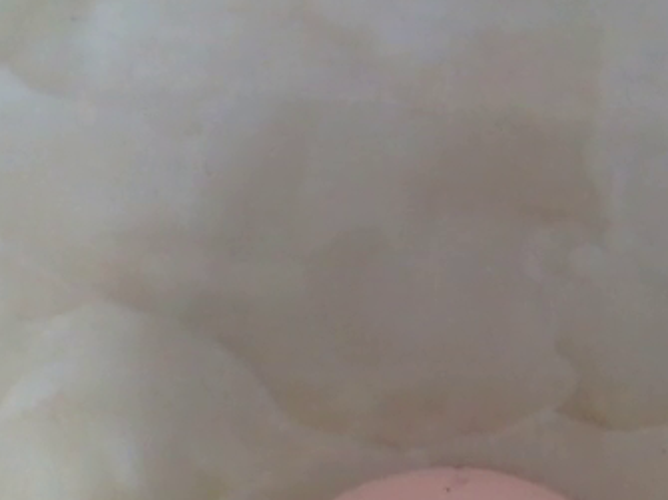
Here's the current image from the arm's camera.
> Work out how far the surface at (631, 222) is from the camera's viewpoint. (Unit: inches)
3.5
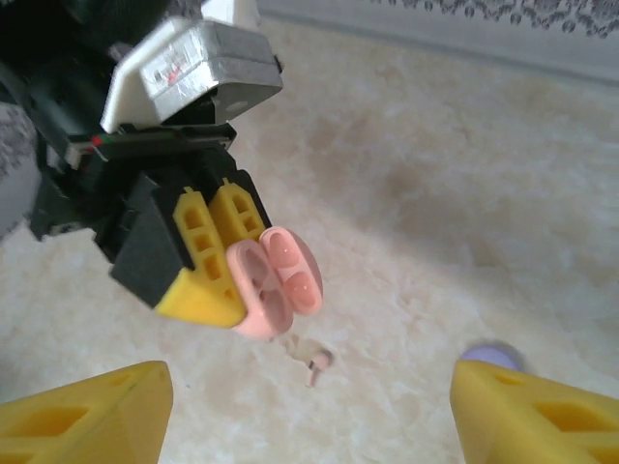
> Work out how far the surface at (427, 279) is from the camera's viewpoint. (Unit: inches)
14.7
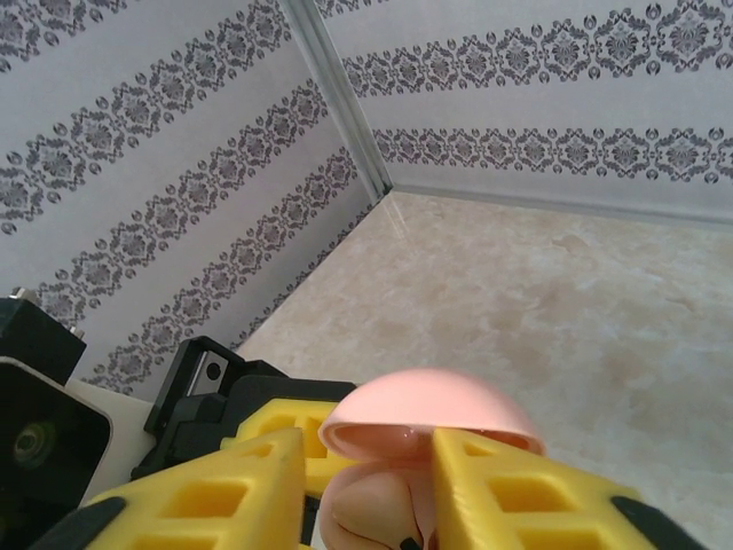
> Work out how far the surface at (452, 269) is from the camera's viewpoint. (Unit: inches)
24.9
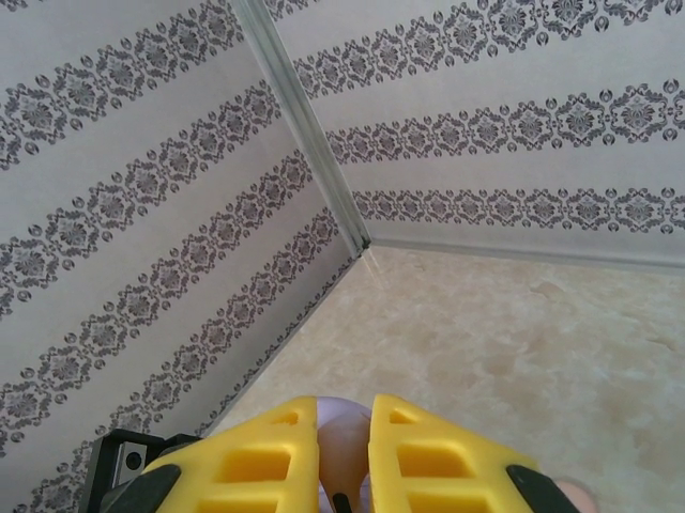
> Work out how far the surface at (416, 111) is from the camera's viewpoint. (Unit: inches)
25.5
